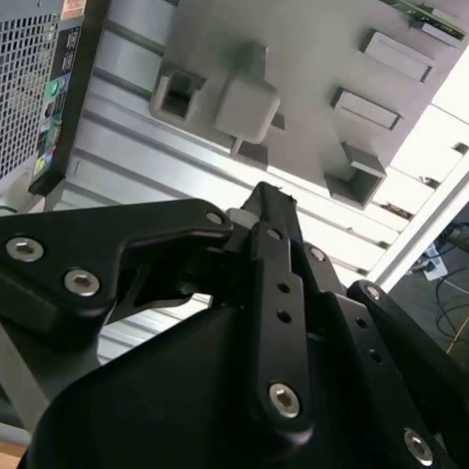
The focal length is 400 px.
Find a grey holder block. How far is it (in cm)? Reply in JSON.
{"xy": [356, 192], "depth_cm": 35.3}
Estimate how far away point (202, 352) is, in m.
0.076
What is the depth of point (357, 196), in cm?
34.9
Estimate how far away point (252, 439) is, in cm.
6.1
